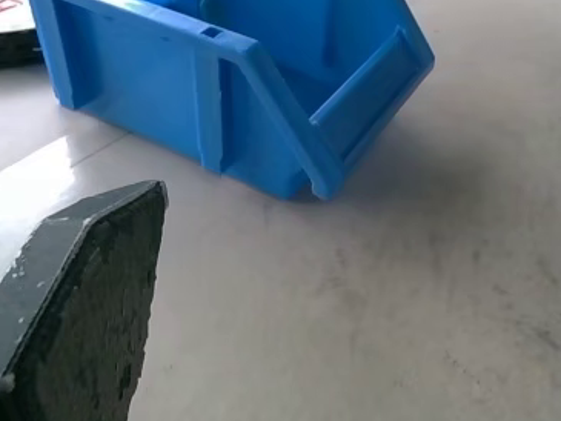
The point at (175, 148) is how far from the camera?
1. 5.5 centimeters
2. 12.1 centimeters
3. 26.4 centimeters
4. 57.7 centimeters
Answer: 3
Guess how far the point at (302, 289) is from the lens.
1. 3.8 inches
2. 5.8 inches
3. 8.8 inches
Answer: 3
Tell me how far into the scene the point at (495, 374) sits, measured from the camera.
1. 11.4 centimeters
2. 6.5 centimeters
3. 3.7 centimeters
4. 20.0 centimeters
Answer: 4
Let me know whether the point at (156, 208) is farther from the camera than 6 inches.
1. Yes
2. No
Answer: 2
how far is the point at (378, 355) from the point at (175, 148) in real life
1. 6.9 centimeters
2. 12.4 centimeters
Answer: 2
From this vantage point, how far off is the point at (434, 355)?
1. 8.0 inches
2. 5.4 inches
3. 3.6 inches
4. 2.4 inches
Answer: 1
